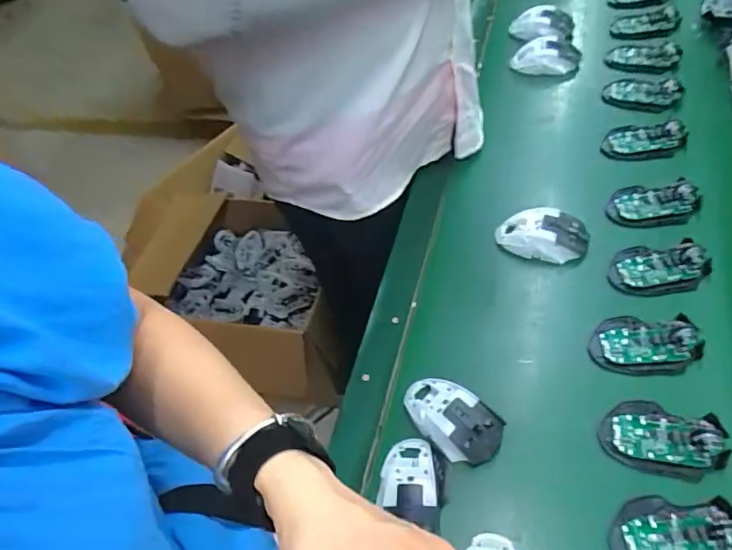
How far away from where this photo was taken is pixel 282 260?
1.358 metres

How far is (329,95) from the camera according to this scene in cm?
62.6

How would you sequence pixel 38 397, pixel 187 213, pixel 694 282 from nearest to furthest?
pixel 38 397 → pixel 694 282 → pixel 187 213

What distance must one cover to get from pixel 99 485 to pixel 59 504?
0.071 ft

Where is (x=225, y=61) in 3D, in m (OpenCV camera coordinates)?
(-0.159, -0.241, 0.624)

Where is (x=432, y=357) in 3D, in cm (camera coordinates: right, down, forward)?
(8.4, 10.4, 63.8)

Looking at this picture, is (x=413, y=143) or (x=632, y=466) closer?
(x=632, y=466)

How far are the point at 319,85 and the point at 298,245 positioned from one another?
0.768 metres

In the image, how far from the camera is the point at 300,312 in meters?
1.291

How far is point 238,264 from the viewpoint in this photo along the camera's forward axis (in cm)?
136.2

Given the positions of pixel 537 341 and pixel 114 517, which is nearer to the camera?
pixel 114 517

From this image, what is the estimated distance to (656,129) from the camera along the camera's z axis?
77.4 centimetres

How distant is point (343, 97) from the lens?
631 mm

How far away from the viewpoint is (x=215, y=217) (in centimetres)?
147.3

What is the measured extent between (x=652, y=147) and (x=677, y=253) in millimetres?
212

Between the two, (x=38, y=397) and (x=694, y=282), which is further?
(x=694, y=282)

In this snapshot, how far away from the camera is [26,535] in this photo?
184mm

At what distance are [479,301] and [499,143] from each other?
311 millimetres

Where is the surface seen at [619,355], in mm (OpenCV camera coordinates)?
(285, 91, 568)

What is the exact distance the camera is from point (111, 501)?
0.223 metres

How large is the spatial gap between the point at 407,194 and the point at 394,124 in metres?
0.152

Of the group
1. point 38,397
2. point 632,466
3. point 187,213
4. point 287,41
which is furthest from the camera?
point 187,213

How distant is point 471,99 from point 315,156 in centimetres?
24.4
